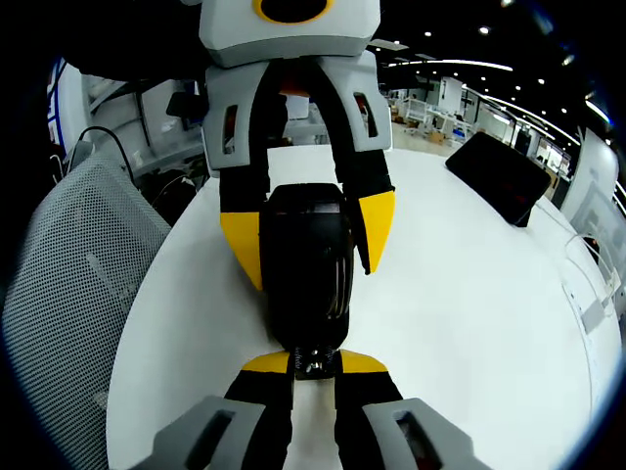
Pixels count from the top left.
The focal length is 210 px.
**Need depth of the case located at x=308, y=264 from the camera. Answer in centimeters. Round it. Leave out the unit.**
9

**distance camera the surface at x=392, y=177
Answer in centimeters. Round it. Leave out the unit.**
30

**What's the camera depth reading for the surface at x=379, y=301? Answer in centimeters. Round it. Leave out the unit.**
15

